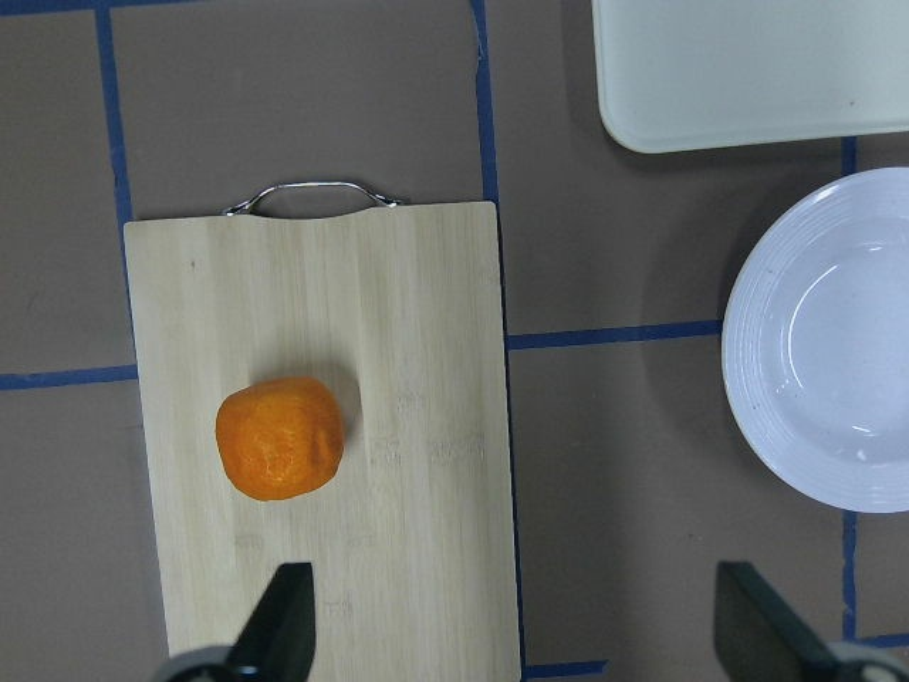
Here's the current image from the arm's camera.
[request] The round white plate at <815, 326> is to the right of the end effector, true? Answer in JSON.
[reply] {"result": true}
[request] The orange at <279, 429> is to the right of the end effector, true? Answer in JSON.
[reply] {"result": false}
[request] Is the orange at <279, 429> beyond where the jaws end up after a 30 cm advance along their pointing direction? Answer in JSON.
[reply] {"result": false}
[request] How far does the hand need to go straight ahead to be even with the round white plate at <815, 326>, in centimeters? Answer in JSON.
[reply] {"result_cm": 29.0}
